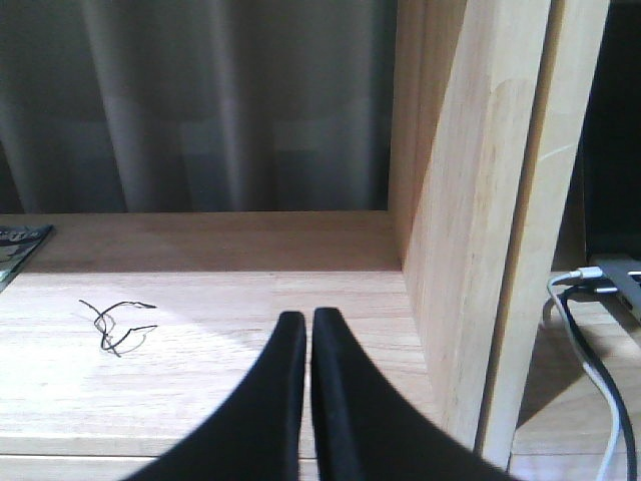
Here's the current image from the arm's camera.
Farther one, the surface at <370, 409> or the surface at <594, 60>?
surface at <594, 60>
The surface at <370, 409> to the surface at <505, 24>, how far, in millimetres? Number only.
164
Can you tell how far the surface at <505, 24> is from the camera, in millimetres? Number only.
186
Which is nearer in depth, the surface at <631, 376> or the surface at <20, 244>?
surface at <631, 376>
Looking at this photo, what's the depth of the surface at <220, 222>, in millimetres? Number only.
519
